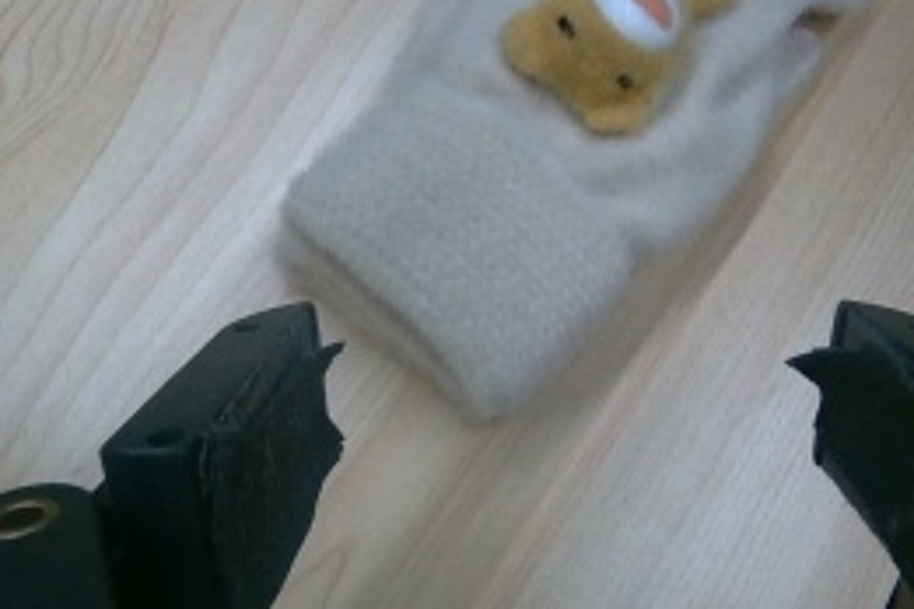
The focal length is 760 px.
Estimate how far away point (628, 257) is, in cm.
18.3
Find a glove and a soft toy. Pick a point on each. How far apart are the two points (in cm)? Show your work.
Glove: pixel (478, 218), depth ≈ 17.2 cm
Soft toy: pixel (593, 43), depth ≈ 17.2 cm
Gap in the image plane ≈ 4.8 cm
Depth gap = 17.2 - 17.2 = 0.0 cm
Straight-line distance = √(gap in the image plane² + depth gap²) = √(4.8² + 0.0²) = 4.8 cm
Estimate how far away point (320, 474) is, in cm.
9.9
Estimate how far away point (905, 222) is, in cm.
23.4
